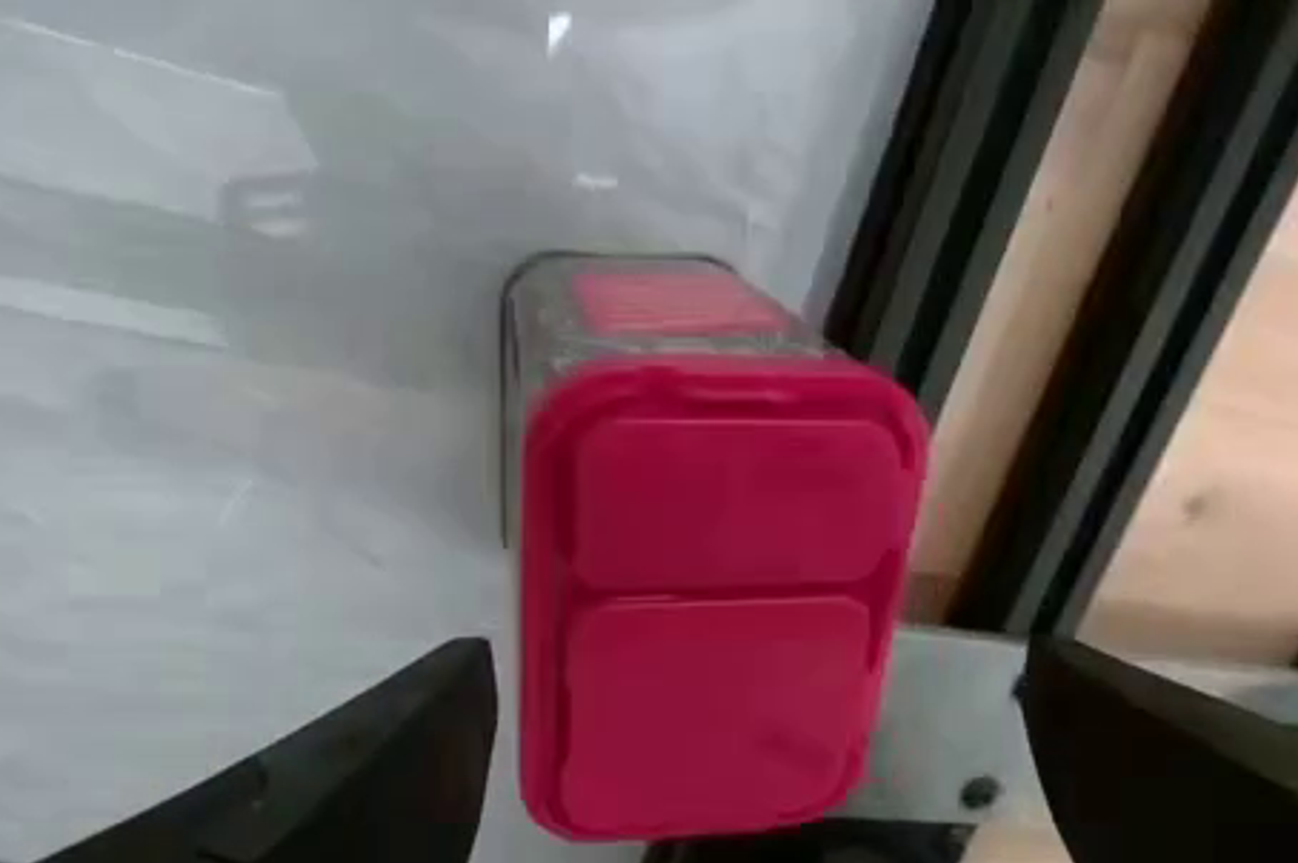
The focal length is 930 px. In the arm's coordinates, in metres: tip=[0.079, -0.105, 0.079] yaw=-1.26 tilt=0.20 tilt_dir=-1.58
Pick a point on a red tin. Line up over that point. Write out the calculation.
Red tin: at (707, 544)
Where the gripper would land: (753, 641)
Gap right in the picture ≈ -0.006 m
Gap up in the picture ≈ 0.014 m
Picture right, in the arm's axes = (cos(yaw), sin(yaw)) = (cos(-1.26), sin(-1.26)) = (0.306, -0.952)
Picture up, in the arm's axes = (-sin(yaw), cos(yaw)) = (0.952, 0.306)
Move = gap right × picture right + gap up × picture up = -0.006 × (0.306, -0.952) + 0.014 × (0.952, 0.306) = (0.011, 0.010) m
Target = tip + move = (0.079, -0.105) + (0.011, 0.010) = (0.090, -0.095) m
Distance to move = √(0.011² + 0.010²) = 0.015 m
Lined up to begin with (within 0.02 m)? 0.015 < 0.02, so yes
